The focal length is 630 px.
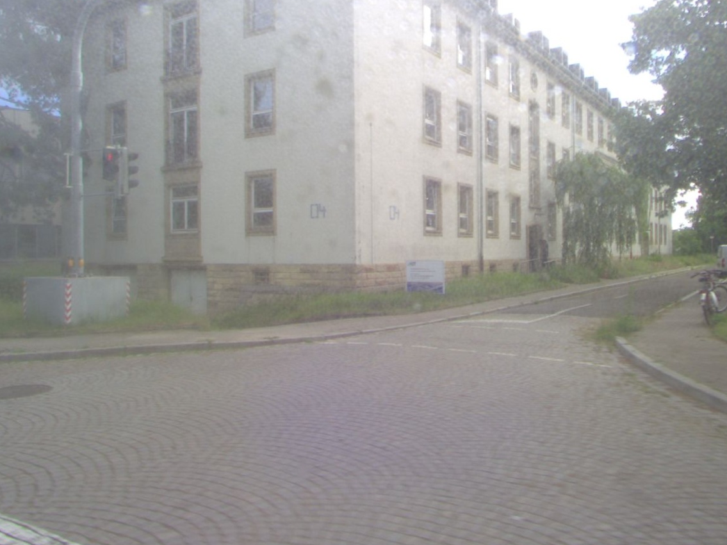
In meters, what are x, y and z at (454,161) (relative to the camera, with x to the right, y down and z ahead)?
(3.84, -4.52, 26.19)

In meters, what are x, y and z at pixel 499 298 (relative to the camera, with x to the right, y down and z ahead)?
(4.48, 0.82, 20.50)

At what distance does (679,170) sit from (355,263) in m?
12.1

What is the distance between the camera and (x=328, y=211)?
21.1 m

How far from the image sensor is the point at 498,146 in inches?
1179

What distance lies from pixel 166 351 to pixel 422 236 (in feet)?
47.0

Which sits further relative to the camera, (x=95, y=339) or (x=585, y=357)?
(x=95, y=339)

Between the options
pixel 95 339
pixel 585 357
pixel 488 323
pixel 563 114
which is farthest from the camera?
pixel 563 114

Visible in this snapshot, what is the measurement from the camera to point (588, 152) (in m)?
36.3

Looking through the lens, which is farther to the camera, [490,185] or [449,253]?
[490,185]

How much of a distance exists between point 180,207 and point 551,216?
21.7m

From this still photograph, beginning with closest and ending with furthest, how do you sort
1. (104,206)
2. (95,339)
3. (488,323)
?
1. (95,339)
2. (488,323)
3. (104,206)

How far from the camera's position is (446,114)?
25.5 meters

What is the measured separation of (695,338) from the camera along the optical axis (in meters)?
10.7

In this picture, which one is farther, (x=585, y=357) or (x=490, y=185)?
(x=490, y=185)

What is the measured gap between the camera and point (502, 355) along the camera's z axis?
9.57 m

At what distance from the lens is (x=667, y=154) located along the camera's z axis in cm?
2535

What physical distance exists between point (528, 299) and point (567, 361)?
1227 centimetres

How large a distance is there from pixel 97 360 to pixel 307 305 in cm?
888

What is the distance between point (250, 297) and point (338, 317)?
7.45m

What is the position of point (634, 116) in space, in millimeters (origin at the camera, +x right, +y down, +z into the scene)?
(10507, -5794, 23630)

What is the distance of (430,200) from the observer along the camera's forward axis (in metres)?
25.7

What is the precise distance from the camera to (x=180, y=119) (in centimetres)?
2680
